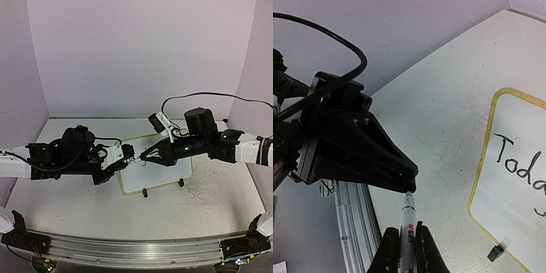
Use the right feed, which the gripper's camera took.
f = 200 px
depth at the point at x=434, y=107 = 48.6 cm
viewer distance to the white marker at pixel x=409, y=213 = 11.3 cm
sensor-to-point at x=416, y=66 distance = 63.2 cm
spatial distance the point at x=507, y=118 to the point at x=375, y=68 = 53.8 cm
camera depth of the point at x=357, y=168 = 15.0 cm
greater camera distance (the point at x=375, y=68, the point at x=545, y=54) = The point at x=375, y=68
distant one of the point at x=473, y=7, the point at x=507, y=118 = The point at x=473, y=7
